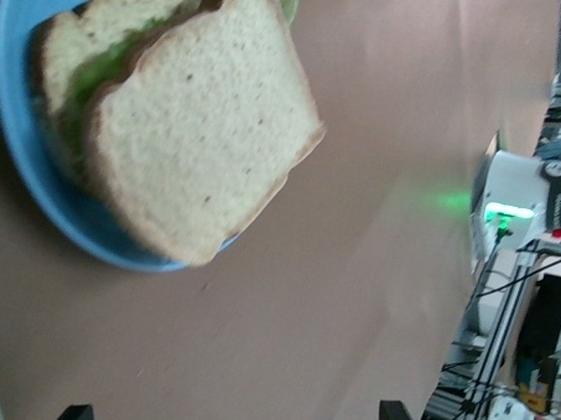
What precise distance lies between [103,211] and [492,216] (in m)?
0.81

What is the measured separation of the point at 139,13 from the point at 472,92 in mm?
672

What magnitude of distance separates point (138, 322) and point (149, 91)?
0.14m

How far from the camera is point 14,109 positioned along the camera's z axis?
0.20 metres

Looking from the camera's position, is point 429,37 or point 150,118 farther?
point 429,37

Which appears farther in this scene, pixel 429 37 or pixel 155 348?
pixel 429 37

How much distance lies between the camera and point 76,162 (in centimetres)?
22.6

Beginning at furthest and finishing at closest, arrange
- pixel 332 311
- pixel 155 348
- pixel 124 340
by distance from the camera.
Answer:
pixel 332 311 > pixel 155 348 > pixel 124 340

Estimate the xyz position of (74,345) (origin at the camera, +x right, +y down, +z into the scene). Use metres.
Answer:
(-0.113, 0.074, 0.257)

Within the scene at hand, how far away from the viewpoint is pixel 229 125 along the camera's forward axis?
0.26 m

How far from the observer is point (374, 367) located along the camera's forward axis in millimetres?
624

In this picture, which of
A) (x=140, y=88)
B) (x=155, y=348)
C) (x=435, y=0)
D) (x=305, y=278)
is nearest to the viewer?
(x=140, y=88)

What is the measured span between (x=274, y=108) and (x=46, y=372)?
0.619 feet

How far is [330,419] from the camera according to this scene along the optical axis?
1.765ft

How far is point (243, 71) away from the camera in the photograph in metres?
0.26

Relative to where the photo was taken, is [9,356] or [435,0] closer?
[9,356]

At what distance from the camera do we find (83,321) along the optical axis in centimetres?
26.0

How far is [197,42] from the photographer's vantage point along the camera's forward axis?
23.5 cm

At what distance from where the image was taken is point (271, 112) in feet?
0.90

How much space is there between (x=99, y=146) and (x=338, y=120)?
281 mm

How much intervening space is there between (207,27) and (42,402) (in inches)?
8.29

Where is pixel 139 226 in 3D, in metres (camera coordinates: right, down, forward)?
(-0.068, 0.008, 0.230)

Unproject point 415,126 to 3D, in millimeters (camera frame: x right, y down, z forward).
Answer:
(168, -103, 607)
